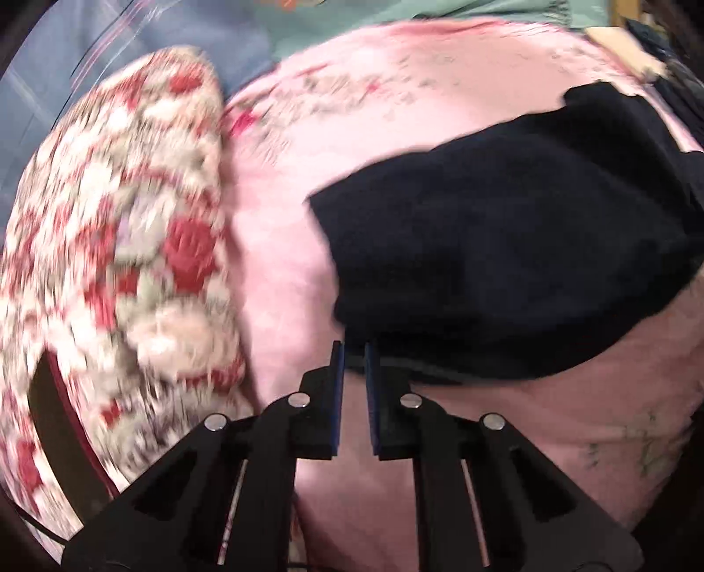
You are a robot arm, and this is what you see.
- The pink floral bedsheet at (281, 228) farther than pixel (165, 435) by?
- About 14.6 centimetres further away.
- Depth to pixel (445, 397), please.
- Around 14.6 centimetres.
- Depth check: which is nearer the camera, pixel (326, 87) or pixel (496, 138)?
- Pixel (496, 138), it seems.
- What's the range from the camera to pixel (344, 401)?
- 16.5 centimetres or so.
